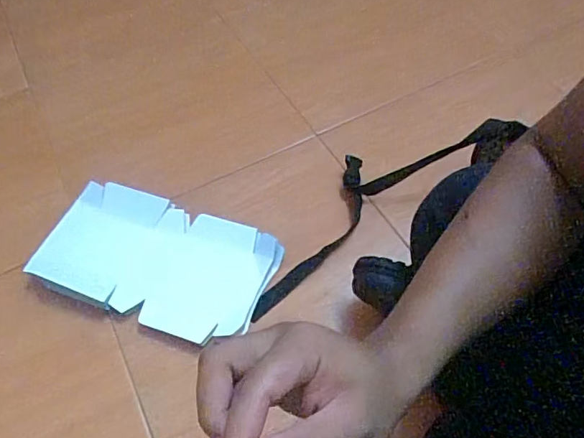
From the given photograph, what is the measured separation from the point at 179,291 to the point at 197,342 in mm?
81

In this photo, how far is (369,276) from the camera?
0.584 metres

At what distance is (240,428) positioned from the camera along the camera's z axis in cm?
24.7

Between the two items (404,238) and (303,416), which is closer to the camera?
(303,416)

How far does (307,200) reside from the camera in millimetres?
782

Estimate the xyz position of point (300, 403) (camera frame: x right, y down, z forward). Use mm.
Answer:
(4, 94, 256)

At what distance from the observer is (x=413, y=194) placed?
0.727 meters

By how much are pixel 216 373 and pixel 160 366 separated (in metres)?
0.404

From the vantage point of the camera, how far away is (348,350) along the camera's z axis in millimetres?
287

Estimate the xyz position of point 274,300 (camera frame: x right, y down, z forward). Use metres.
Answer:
(-0.023, 0.109, 0.677)

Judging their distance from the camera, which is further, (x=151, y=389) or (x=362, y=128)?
(x=362, y=128)

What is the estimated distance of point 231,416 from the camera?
25.4 centimetres

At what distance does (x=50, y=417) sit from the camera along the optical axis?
0.650 m

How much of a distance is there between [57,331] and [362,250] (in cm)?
44.4

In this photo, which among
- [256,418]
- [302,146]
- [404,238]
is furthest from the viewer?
[302,146]

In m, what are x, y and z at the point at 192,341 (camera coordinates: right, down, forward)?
(-0.125, 0.154, 0.635)

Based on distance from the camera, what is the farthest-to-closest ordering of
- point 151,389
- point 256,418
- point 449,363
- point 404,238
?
point 404,238
point 151,389
point 449,363
point 256,418

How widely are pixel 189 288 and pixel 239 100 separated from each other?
34.5 cm

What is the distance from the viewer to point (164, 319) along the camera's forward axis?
0.652m

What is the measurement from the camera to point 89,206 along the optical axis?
74.9 cm

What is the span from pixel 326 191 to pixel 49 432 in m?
0.495

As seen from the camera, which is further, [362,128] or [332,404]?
[362,128]

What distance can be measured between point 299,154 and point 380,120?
0.499ft
